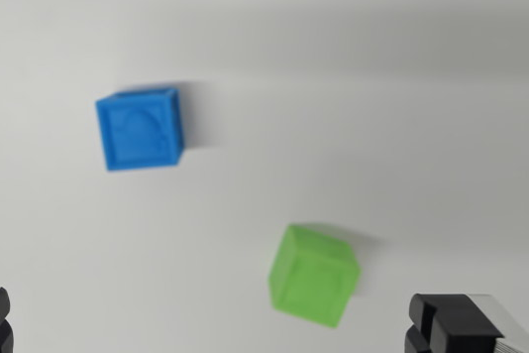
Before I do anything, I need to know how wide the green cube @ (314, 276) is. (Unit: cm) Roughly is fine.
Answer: 7 centimeters
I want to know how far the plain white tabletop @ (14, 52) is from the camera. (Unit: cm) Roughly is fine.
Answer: 41 centimeters
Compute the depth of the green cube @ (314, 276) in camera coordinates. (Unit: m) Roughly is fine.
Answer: 0.39 meters
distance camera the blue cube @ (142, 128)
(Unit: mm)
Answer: 369 millimeters
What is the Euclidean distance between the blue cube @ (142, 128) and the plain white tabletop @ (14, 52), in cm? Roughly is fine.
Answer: 13 centimeters
